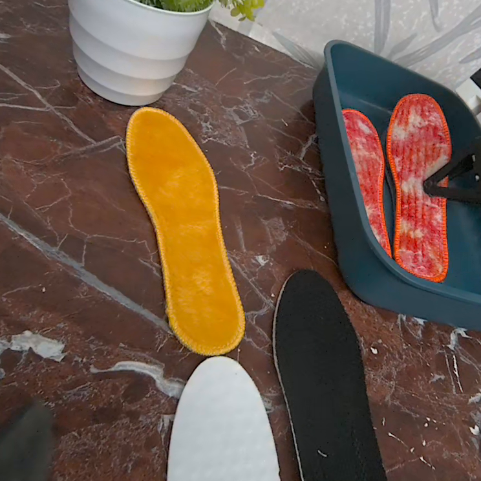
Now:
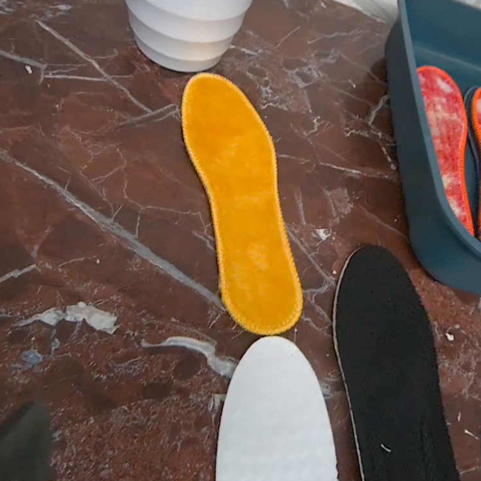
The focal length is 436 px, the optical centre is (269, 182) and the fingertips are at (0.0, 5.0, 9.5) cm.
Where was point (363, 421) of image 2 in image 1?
[302, 431]
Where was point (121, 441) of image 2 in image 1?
[72, 467]
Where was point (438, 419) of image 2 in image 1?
[367, 425]
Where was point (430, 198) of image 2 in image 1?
[357, 227]
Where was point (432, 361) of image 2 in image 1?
[359, 372]
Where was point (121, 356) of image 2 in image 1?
[70, 383]
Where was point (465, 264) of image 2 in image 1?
[386, 284]
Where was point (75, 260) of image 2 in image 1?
[20, 289]
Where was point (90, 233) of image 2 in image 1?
[35, 262]
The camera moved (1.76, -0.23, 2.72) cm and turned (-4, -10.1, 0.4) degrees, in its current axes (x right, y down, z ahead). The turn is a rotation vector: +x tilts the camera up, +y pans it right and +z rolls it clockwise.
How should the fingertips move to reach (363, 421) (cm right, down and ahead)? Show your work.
In image 1: (302, 431)
Lens distortion: small, but non-square pixels can throw off triangulation
Depth: about 27.6 cm
Right of the camera: about 6.0 cm
Down from the camera: about 14.2 cm
Offset = (right, down, depth) - fingertips = (6.0, 14.2, 27.6) - (0.0, 5.0, 9.5) = (6.0, 9.2, 18.1) cm
If I closed now, would that point be between the fingertips? no
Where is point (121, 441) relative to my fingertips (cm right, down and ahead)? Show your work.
In image 1: (72, 467)
Lens distortion: small
Corrected for the turn = (72, 467) rotated by (4, 10.1, -0.4) degrees = (166, 412)
Disparity in x = 166 - 121 = 45 px
Pixels from centre = 166 - 269 = -103 px
Depth = (focal length * move right - pixels from centre * move ahead) / disparity = (436 * 1.76 - (-103) * 2.72) / 45 = (767.36 - (-280.16)) / 45 = 1047.52 / 45 = 23.3 cm
Right of the camera: about -7.9 cm
Down from the camera: about 13.0 cm
Offset = (right, down, depth) - fingertips = (-7.9, 13.0, 23.3) - (0.0, 5.0, 9.5) = (-7.9, 8.0, 13.8) cm
If I closed now, would that point be between the fingertips? no
